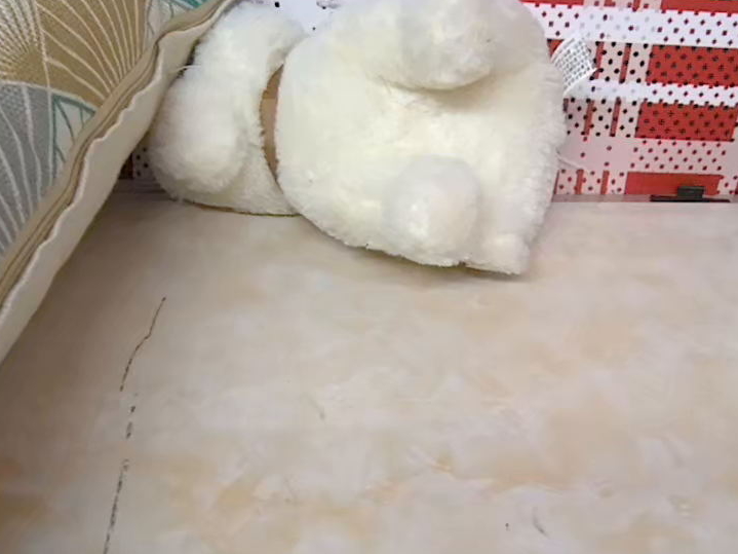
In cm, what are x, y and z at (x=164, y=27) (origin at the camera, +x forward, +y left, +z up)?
(36.5, 10.0, 11.3)

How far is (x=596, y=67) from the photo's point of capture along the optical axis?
45.9 cm

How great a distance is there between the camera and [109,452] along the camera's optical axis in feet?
0.904

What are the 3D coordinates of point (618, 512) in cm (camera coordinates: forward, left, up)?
(25.0, -9.5, -8.4)

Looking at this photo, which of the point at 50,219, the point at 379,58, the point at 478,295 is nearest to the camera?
the point at 50,219

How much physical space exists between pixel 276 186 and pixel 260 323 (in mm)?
93

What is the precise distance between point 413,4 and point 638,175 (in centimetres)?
24.6

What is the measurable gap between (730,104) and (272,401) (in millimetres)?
362

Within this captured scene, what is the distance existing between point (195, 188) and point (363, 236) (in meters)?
0.113

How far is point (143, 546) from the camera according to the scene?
240mm

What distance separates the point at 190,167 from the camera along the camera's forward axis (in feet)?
1.306

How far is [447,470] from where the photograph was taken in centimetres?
26.6

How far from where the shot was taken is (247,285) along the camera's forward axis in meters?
0.368

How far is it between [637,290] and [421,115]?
146 millimetres

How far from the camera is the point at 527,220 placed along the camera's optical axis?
1.175 ft

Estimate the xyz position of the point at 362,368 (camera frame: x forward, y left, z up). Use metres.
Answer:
(0.316, 0.002, -0.040)

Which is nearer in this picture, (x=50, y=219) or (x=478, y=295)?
(x=50, y=219)

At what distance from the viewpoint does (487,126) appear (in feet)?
1.137

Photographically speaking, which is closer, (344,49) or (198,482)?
(198,482)

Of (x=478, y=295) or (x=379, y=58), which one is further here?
(x=478, y=295)

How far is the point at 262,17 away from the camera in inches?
15.78

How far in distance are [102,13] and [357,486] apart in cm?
21.5

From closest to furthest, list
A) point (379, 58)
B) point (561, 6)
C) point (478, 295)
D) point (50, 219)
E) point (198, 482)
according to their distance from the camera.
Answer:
1. point (50, 219)
2. point (198, 482)
3. point (379, 58)
4. point (478, 295)
5. point (561, 6)
